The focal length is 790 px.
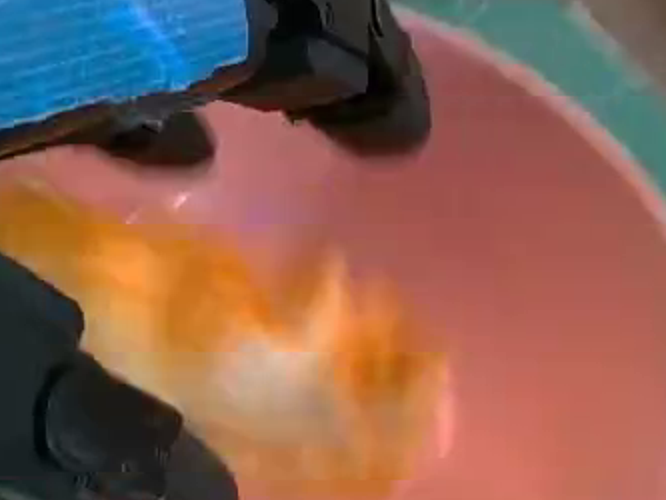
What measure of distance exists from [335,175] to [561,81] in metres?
0.217

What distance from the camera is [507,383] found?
0.733 feet

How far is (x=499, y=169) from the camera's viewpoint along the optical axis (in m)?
0.237

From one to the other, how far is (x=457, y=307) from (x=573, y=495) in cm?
7.0

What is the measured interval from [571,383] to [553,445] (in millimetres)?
18

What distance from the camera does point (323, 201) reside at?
250 mm

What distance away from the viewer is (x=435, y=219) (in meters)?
0.246

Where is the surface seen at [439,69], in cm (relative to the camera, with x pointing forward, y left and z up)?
(23.7, -3.1, 5.3)

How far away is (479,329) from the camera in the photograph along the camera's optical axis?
0.235 metres

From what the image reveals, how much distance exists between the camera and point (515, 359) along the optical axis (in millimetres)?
226

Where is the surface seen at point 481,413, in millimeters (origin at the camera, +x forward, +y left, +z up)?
(222, -41, -46)

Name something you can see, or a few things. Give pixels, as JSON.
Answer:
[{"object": "bread", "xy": [271, 359]}]

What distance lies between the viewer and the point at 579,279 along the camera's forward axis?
220 mm

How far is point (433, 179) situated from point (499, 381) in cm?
6.4

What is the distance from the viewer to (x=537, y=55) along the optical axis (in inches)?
17.11
